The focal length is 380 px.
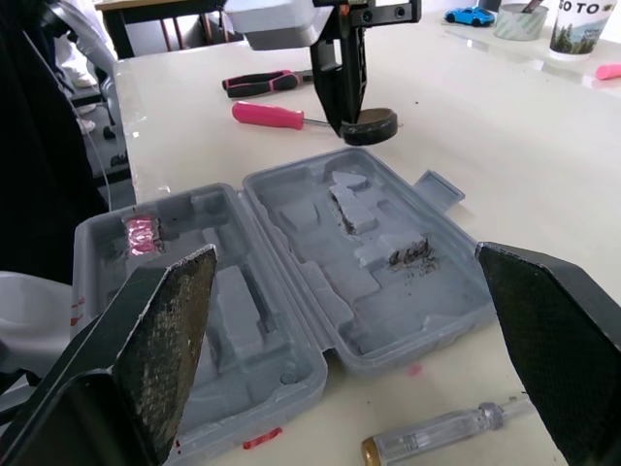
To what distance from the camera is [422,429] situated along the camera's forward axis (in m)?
0.189

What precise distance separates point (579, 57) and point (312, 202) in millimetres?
553

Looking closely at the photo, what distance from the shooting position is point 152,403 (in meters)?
0.063

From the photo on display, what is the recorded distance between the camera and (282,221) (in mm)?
307

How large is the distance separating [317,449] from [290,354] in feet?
0.170

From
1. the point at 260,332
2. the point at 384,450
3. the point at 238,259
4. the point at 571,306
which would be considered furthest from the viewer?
the point at 238,259

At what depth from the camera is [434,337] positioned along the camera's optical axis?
0.694 ft

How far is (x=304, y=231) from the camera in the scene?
0.297m

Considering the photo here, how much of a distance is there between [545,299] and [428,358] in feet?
0.528

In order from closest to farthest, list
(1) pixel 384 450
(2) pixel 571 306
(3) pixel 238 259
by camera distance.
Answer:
(2) pixel 571 306 → (1) pixel 384 450 → (3) pixel 238 259

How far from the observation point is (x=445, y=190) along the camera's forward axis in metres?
0.315

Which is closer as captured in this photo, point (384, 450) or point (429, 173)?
point (384, 450)

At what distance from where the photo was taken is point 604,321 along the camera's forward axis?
6.0cm

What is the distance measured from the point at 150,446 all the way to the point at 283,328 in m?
0.163

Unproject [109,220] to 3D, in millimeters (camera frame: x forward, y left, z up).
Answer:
(291, 154, 9)

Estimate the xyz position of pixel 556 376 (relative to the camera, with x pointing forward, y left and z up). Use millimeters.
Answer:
(69, -45, -26)

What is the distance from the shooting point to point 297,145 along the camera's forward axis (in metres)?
0.416

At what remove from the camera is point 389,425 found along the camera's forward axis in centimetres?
19.6

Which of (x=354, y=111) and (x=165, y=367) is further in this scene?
(x=354, y=111)

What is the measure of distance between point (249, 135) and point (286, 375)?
0.306 m

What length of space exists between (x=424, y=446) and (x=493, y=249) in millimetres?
138

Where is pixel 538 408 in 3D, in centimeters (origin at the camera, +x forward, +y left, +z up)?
(7.5, -4.5, -3.5)
